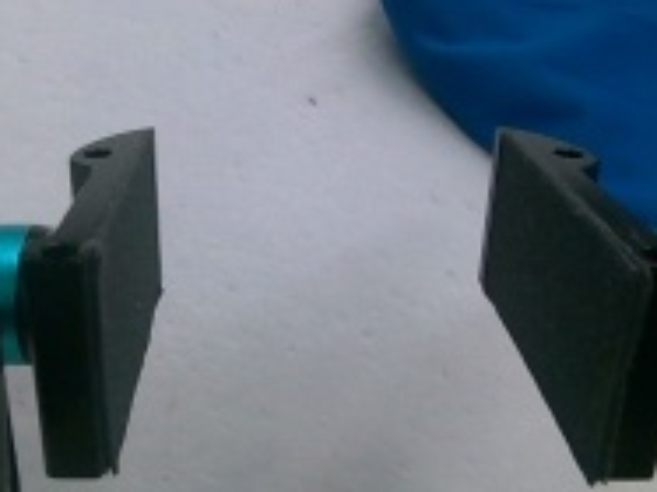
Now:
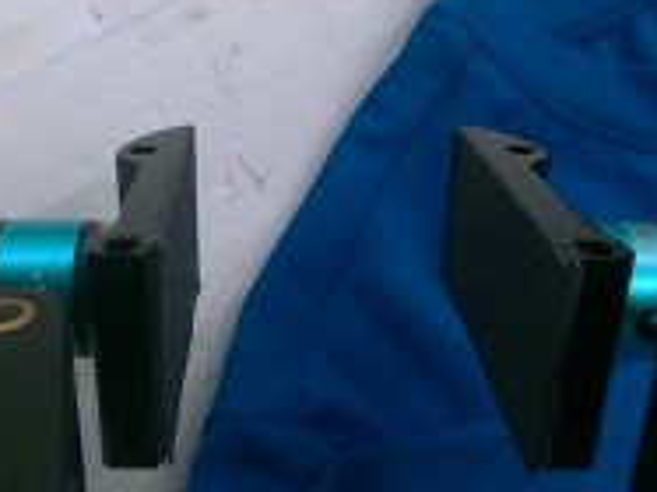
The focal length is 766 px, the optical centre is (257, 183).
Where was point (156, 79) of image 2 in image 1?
out of view
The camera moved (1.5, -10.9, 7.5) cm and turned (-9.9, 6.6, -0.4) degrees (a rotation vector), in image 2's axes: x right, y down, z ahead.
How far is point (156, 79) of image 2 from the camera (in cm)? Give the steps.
In image 1: out of view, so can't triangulate
Estimated depth ≈ 13.4 cm
